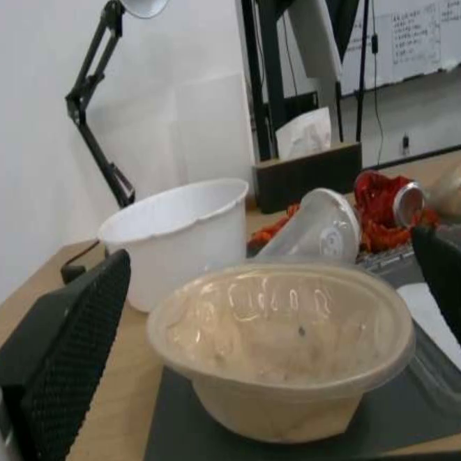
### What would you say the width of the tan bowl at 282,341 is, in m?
Roughly 0.167 m.

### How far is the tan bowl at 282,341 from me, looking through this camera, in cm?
It's about 30.3 cm away.

